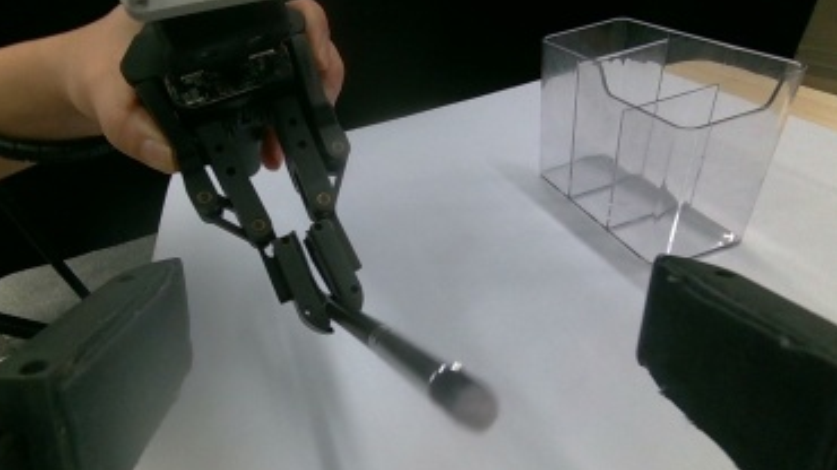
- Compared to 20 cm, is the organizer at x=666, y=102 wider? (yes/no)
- No.
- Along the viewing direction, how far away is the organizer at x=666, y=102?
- 273 mm, roughly.
